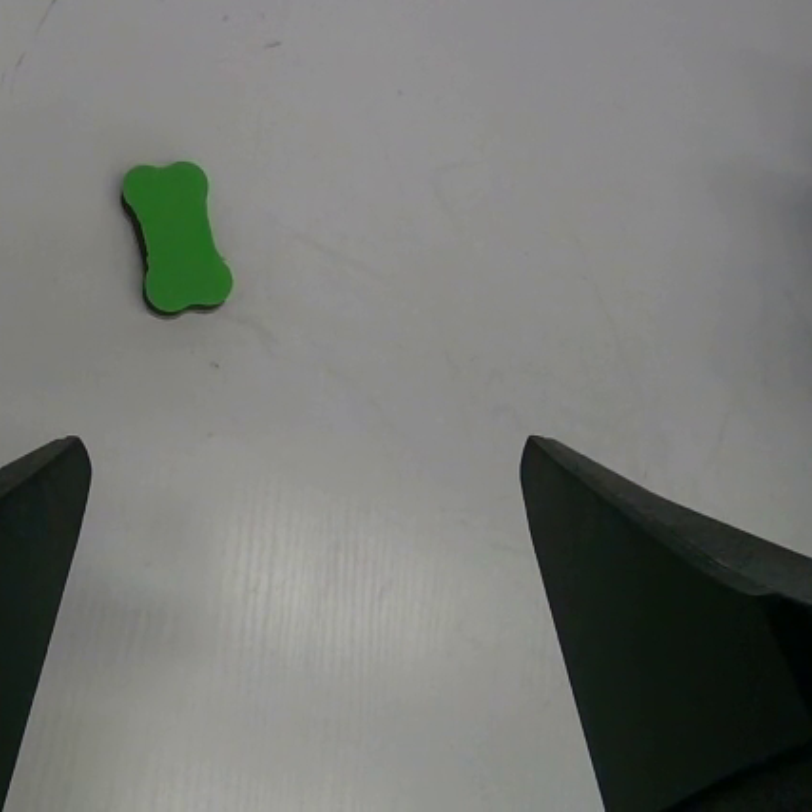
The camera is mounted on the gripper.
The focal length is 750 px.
Question: Is the breadth of the green eraser at <175, 240> smaller than 0.017 metres? (yes/no)
Answer: no

Question: camera to the green eraser at <175, 240> distance pls
I need it in m. A rough figure will do.
Answer: 0.35

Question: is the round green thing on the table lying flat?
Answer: It's bone-shaped, not round.

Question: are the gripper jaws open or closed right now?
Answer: The gripper is open, with a wide gap between its jaws.

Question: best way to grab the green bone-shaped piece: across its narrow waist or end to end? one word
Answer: Waist

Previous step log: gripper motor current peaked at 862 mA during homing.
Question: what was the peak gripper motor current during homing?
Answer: The gripper motor current peaked at 862 mA.

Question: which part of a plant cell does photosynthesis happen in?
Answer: The chloroplasts

